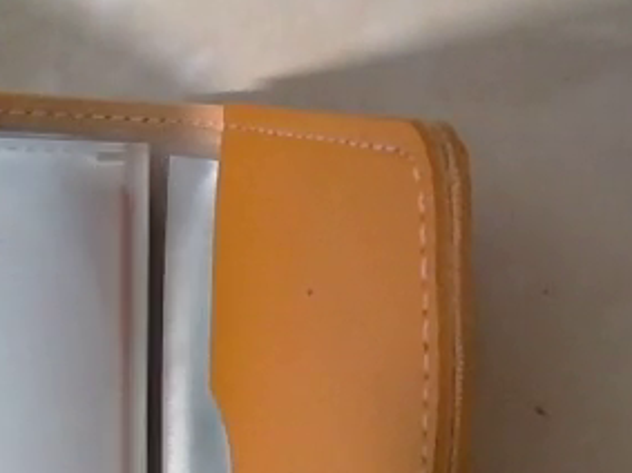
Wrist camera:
**the surface at (508, 39) or the surface at (235, 83) nearer to camera**
surface at (508, 39)

**the surface at (92, 425) or the surface at (97, 43) nearer to camera**
surface at (92, 425)

**the surface at (604, 375) or the pale credit card at (190, 436) nearer to camera**
surface at (604, 375)

**Work out how far the surface at (45, 306) is from the camera's viewpoint. Give it in millimetres.**
121

**Report the point-to-point distance between the surface at (508, 39) and the pale credit card at (190, 436). Give it in millimetres.**
71

**Less than 60 millimeters between the lens and the surface at (115, 311)? Return a boolean.**
False

**how far the surface at (604, 375) from the surface at (235, 83)
Give it in millimetres.**
66

